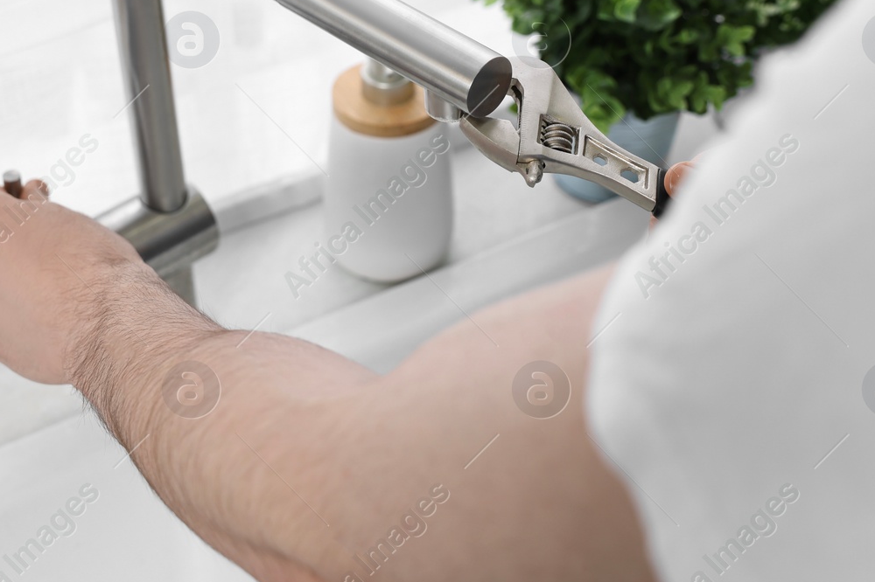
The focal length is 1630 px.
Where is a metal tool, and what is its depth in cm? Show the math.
Location: (562, 141)
Endpoints: (465, 115), (667, 196)
Apparent span = √((667 − 465)² + (196 − 115)²) = 218 px
Real span ≈ 9.5 cm
Distance = focal length × real span ÷ apparent span = 1630 × 9.5 ÷ 218 = 71.0 cm
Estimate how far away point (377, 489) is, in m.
0.634
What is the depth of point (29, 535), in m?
0.982
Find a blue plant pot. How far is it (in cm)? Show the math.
Location: (633, 142)
Endpoints: (570, 194), (676, 114)
Apparent span = √((676 − 570)² + (194 − 114)²) = 133 px
Real span ≈ 9.3 cm
Distance = focal length × real span ÷ apparent span = 1630 × 9.3 ÷ 133 = 114.0 cm
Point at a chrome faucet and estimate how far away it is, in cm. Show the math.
Location: (347, 19)
Endpoints: (116, 24), (658, 166)
Apparent span = √((658 − 116)² + (166 − 24)²) = 560 px
Real span ≈ 25.2 cm
Distance = focal length × real span ÷ apparent span = 1630 × 25.2 ÷ 560 = 73.3 cm
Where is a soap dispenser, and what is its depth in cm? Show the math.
Location: (388, 177)
Endpoints: (374, 59), (394, 280)
Apparent span = √((394 − 374)² + (280 − 59)²) = 222 px
Real span ≈ 14.6 cm
Distance = focal length × real span ÷ apparent span = 1630 × 14.6 ÷ 222 = 107.2 cm
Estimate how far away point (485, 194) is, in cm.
121.2
